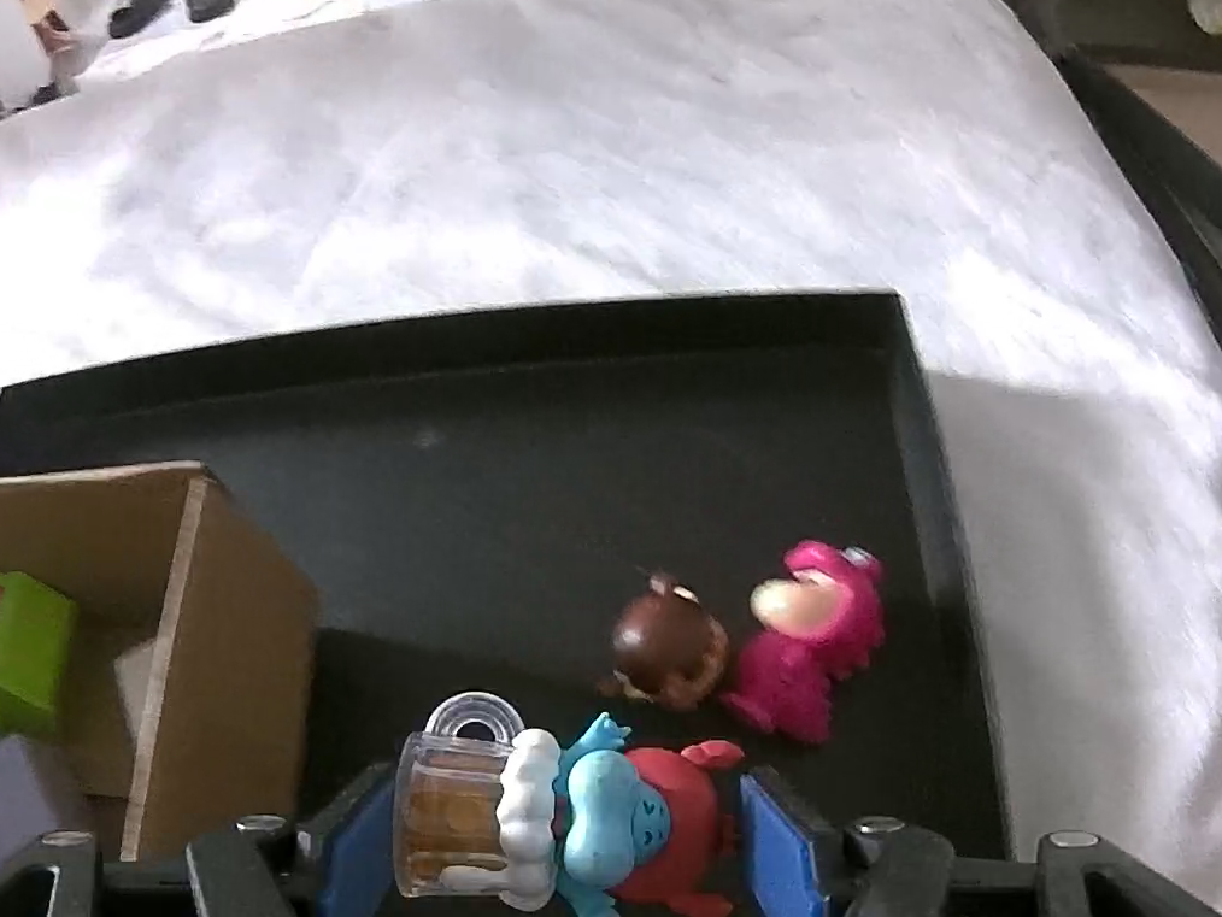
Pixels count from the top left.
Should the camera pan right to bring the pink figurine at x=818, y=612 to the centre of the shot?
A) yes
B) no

A

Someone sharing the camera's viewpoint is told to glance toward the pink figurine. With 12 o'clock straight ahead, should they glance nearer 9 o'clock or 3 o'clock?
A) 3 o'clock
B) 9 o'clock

A

